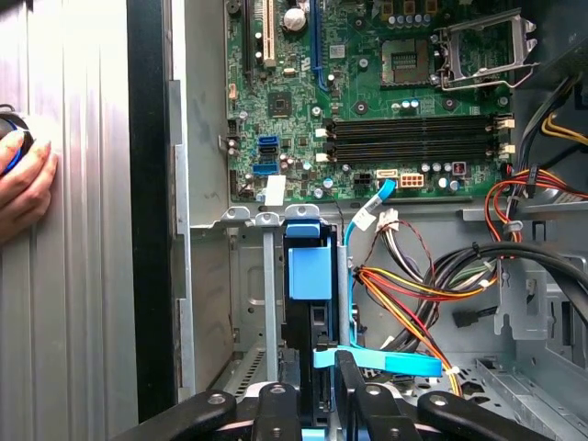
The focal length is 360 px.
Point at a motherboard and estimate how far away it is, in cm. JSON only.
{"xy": [354, 94], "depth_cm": 31.9}
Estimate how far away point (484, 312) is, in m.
0.32
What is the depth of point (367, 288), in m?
0.28
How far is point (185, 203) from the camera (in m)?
0.18
